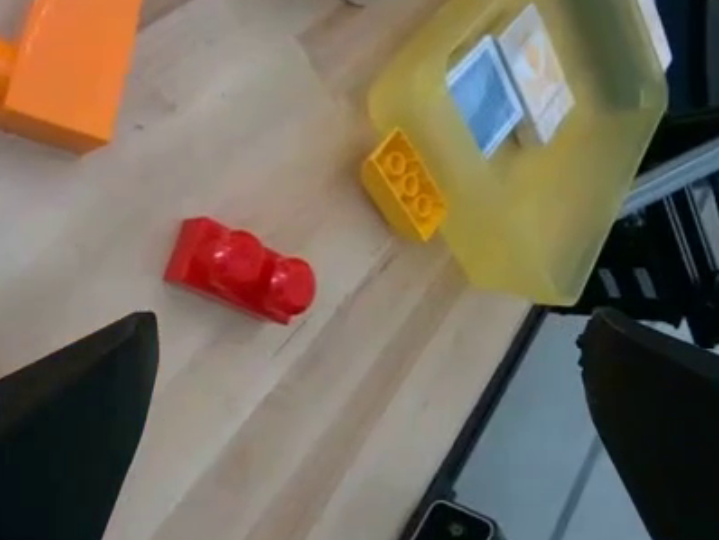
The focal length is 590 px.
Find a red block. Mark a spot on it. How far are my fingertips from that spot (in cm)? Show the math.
Where the fingertips would meet: pixel (368, 333), depth ≈ 11.0 cm
Red block: pixel (242, 268), depth ≈ 25.3 cm
Forward = object depth - fingertip depth = 25.3 - 11.0 = 14.3 cm
Right of the fingertips ≈ -4.1 cm
Down from the fingertips ≈ -0.3 cm
Distance = √(forward² + right² + down²) = √(14.3² + (-4.1)² + (-0.3)²) = 14.9 cm
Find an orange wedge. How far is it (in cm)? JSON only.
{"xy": [56, 46], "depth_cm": 21.2}
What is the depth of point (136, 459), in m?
0.257
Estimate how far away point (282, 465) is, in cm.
30.7
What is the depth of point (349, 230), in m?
0.342
